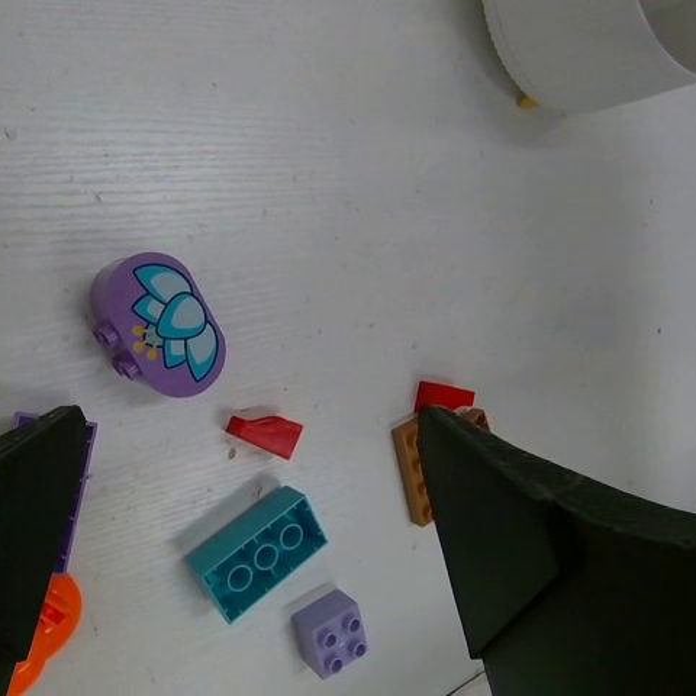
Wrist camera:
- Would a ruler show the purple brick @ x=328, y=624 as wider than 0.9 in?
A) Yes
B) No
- A
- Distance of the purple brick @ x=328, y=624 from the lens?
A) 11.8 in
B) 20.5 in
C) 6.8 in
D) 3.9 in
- A
